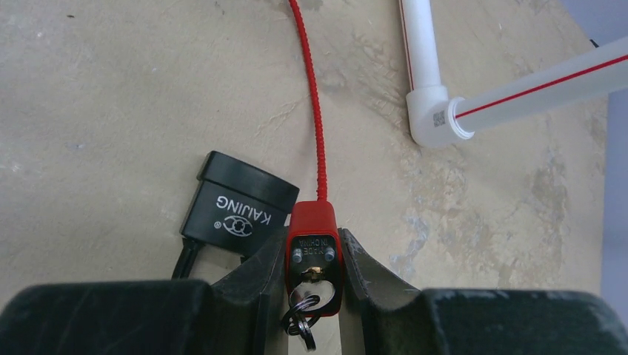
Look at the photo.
Input: is the surface at (67, 134) nearer to camera compared to the surface at (474, 101)
(Y/N)
Output: Y
Input: Which is the closer of the two, the surface at (230, 285) or the surface at (448, 107)?
Output: surface at (230, 285)
Input: Does the surface at (395, 205) lie beyond 5.5 inches of the camera? (Y/N)
Output: Y
Input: Give me the range from the camera to the surface at (275, 168). Report lengths in inches. Just the number.
Output: 8.5
Input: The surface at (242, 339) — depth? Report lengths in inches. Just the number.
Output: 2.1
